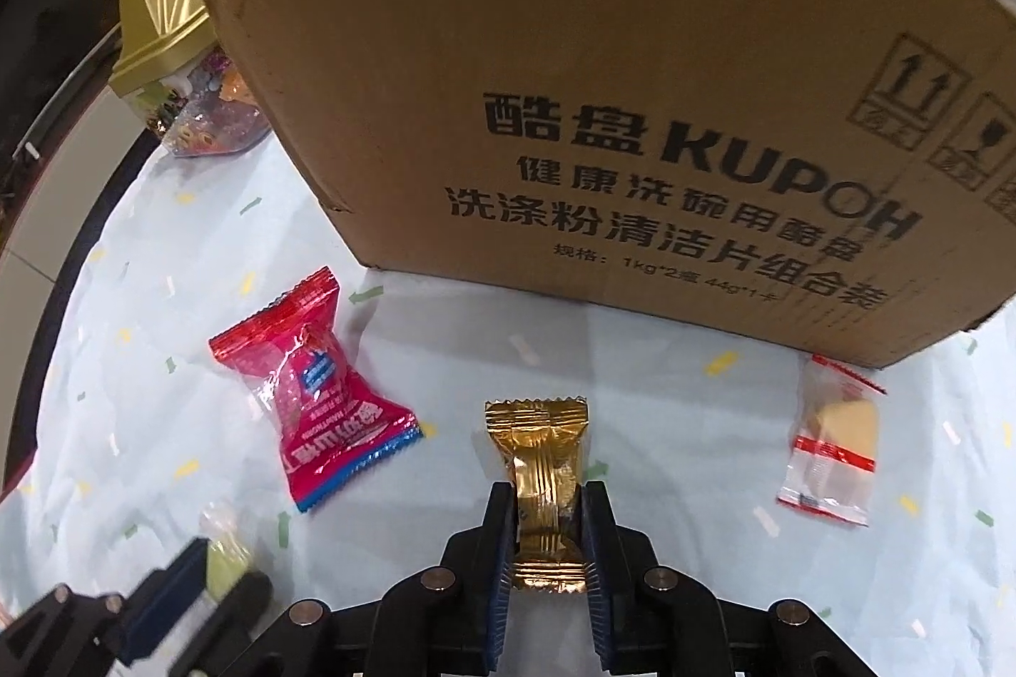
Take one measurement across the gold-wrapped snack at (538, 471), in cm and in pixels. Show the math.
True size ~ 5.5 cm
Edges: (536, 399), (543, 591)
Size in pixels = sqrt((543 - 536)**2 + (591 - 399)**2) = 192 px
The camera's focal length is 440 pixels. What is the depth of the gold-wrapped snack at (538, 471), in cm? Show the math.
Distance from the camera = focal length * true size / size in pixels = 440 * 5.5 / 192 = 12.6 cm
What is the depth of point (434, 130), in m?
0.087
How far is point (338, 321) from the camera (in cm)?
16.5
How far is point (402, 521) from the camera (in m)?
0.142
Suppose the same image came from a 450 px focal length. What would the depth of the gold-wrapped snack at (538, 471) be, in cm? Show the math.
Distance from the camera = focal length * true size / size in pixels = 450 * 5.5 / 192 = 12.9 cm
